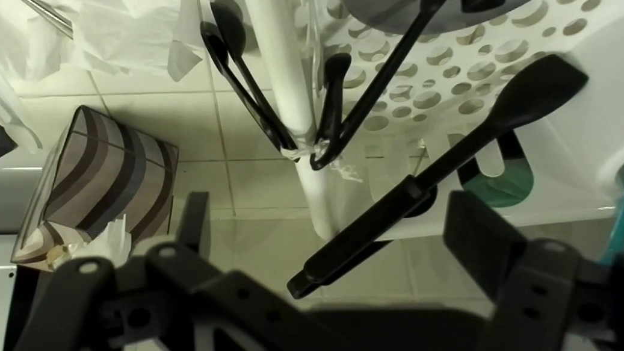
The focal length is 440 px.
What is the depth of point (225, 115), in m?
0.450
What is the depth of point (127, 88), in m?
0.423
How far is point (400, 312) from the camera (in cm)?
9.5
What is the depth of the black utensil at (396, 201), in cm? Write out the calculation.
Actual span ≈ 30.0 cm
Opposite edges: (288, 287), (571, 65)
Apparent span = √((571 - 288)² + (287 - 65)²) = 360 px
Distance = focal length · actual span / apparent span = 440 · 30.0 / 360 = 36.7 cm
